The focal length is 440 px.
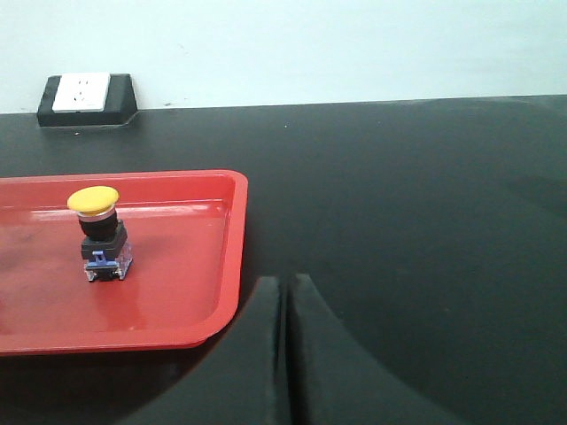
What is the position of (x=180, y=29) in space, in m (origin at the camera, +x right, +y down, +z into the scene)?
(-0.188, -0.305, 0.795)

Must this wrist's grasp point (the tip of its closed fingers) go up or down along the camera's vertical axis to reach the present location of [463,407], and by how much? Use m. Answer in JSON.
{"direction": "down", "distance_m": 0.101}

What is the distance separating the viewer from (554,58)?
84.9cm

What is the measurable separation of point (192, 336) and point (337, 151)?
412 mm

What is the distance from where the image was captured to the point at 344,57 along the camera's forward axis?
828 mm

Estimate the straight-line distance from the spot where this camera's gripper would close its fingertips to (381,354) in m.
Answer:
0.22

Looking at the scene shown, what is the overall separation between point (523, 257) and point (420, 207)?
4.63 inches

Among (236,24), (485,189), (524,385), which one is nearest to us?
(524,385)

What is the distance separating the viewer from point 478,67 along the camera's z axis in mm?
848

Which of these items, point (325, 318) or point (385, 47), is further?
point (385, 47)

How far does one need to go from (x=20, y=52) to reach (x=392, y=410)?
3.092ft

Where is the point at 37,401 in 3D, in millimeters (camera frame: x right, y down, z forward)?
(-162, 133, 289)

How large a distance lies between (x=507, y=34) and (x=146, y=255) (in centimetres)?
76.8

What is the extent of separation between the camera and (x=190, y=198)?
515mm

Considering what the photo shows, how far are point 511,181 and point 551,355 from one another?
28.5cm

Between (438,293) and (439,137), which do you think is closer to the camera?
(438,293)

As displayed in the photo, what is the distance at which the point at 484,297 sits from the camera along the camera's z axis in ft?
1.20

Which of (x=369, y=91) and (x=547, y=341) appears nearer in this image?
(x=547, y=341)

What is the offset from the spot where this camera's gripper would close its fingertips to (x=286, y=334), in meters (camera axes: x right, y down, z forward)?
(0.000, 0.005, -0.007)

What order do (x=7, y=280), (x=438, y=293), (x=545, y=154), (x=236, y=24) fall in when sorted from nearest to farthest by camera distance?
(x=438, y=293) → (x=7, y=280) → (x=545, y=154) → (x=236, y=24)

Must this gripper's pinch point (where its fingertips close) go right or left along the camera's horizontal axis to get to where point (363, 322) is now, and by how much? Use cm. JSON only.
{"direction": "right", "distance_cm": 6.2}

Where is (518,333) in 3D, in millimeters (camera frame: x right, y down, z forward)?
(174, 101, 329)

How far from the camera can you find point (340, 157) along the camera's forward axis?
62.6 centimetres

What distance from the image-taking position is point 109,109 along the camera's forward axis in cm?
76.8

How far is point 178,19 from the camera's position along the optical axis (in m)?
0.79

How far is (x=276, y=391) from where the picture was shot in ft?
0.94

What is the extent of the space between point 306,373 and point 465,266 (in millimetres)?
361
